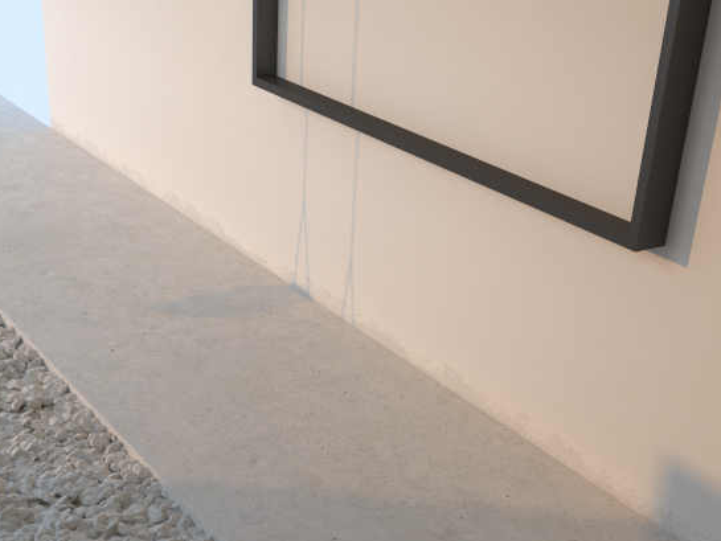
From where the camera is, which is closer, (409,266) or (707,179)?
(707,179)

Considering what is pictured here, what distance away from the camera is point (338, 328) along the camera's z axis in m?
4.29

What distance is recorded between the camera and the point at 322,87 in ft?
13.8

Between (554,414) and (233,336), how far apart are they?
4.18 feet

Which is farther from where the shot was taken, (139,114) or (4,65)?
(4,65)

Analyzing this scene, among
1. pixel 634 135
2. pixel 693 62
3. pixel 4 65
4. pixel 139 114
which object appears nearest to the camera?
pixel 693 62

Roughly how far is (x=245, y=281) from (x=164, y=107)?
1.10m

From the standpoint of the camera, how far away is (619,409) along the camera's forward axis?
3.21 metres

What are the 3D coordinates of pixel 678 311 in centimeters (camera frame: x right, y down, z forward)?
(81, 11, 300)

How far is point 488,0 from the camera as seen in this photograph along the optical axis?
3.41 m

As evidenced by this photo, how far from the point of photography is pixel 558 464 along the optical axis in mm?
3437

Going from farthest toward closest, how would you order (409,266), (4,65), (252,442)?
(4,65)
(409,266)
(252,442)

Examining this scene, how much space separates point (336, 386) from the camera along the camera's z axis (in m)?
3.84

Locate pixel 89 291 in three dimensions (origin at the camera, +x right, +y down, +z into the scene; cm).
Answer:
(-103, 8, 449)

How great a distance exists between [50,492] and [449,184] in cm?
153

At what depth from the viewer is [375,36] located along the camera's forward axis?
3.90 meters

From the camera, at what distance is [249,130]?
187 inches

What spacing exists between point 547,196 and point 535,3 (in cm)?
51

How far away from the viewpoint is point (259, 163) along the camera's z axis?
185 inches

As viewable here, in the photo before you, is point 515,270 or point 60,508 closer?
point 60,508

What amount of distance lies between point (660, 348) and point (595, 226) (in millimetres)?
361

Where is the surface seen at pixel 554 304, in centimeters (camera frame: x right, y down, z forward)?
(56, 10, 338)

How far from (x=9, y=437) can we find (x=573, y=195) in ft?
5.87
